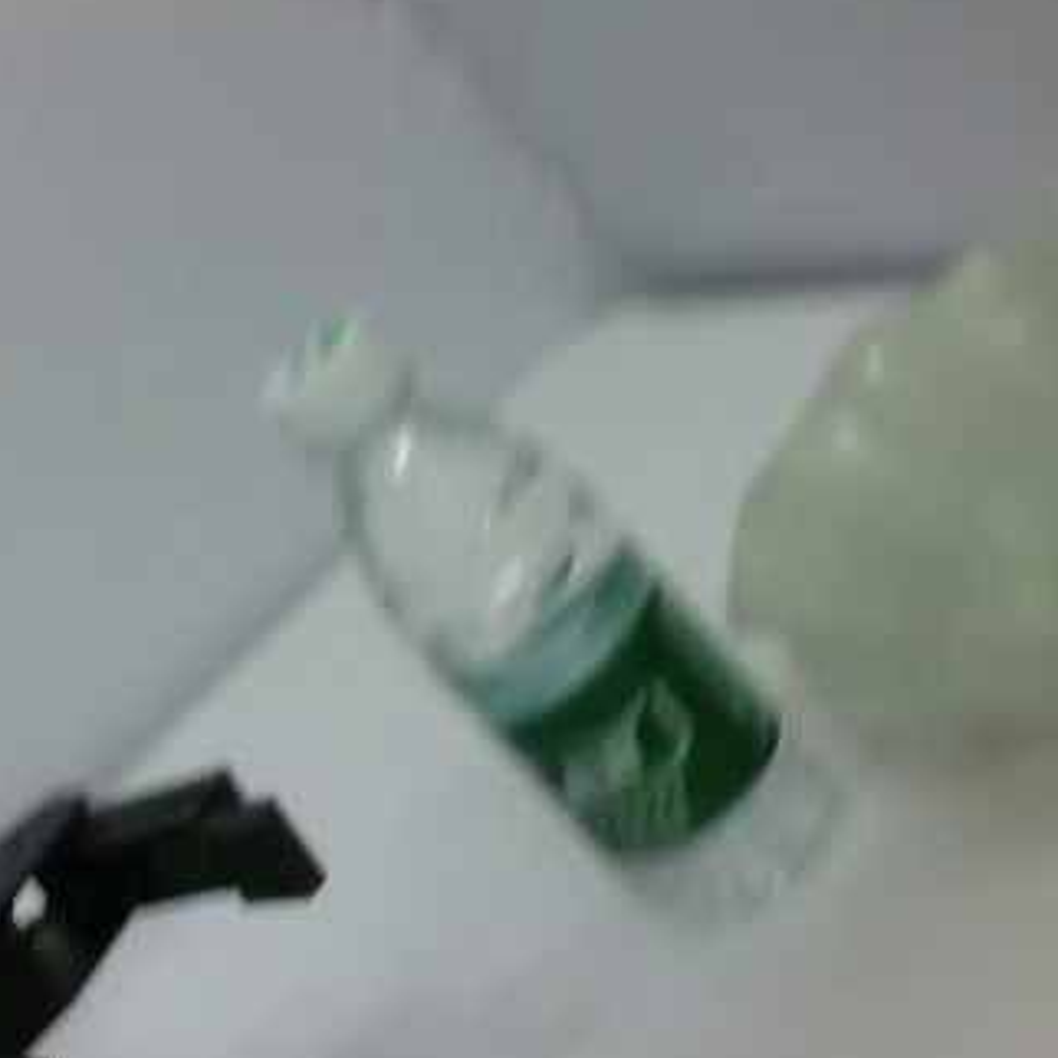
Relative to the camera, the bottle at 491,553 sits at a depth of 458 mm.
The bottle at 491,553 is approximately 54 mm in width.
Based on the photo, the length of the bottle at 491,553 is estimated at 178 mm.
